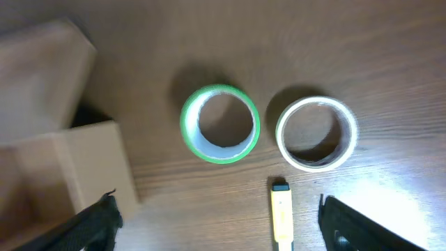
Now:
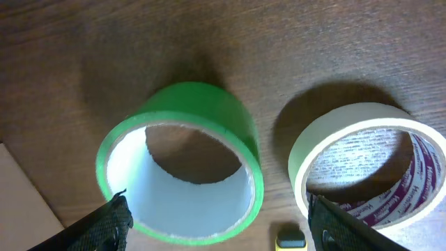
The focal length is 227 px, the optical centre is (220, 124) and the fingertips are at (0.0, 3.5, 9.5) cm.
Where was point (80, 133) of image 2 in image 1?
[163, 115]
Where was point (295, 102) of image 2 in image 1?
[277, 96]
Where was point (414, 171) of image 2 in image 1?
[342, 135]
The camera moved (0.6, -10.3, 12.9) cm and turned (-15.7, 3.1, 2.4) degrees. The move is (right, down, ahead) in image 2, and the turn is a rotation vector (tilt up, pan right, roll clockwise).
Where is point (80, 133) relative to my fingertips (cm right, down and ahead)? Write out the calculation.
In image 1: (163, 115)
Lens distortion: small
Corrected for the turn = (163, 115) rotated by (15.7, -3.1, -2.4) degrees = (145, 53)
Disparity in y = 53 - 133 = -80 px
Pixels from centre = 53 - 124 = -71 px
Depth = (focal length × move down - pixels from centre × move ahead) / disparity = (227 × (-10.3) - (-71) × 12.9) / (-80) = (-2338.1 - (-915.9)) / (-80) = -1422.2 / (-80) = 17.8 cm
Right of the camera = (x - centre x) × depth / focal length = (80 - 220) × 17.8 / 227 = -11.0 cm
Down from the camera = (y - centre y) × depth / focal length = (133 - 124) × 17.8 / 227 = 0.7 cm
From the fingertips = (right, down, depth) - fingertips = (-11.0, 0.7, 17.8) - (0.0, 3.5, 9.5) = (-11.0, -2.8, 8.3) cm
Between the fingers? no
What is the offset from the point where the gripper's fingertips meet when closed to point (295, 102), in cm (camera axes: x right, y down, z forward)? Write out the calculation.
In image 1: (277, 96)
Lens distortion: small
Corrected for the turn = (277, 96) rotated by (15.7, -3.1, -2.4) degrees = (265, 27)
Disparity in y = 27 - 102 = -75 px
Pixels from centre = 27 - 124 = -97 px
Depth = (focal length × move down - pixels from centre × move ahead) / disparity = (227 × (-10.3) - (-97) × 12.9) / (-75) = (-2338.1 - (-1251.3)) / (-75) = -1086.8 / (-75) = 14.5 cm
Right of the camera = (x - centre x) × depth / focal length = (295 - 220) × 14.5 / 227 = 4.8 cm
Down from the camera = (y - centre y) × depth / focal length = (102 - 124) × 14.5 / 227 = -1.4 cm
From the fingertips = (right, down, depth) - fingertips = (4.8, -1.4, 14.5) - (0.0, 3.5, 9.5) = (4.8, -4.9, 5.0) cm
Between the fingers? no
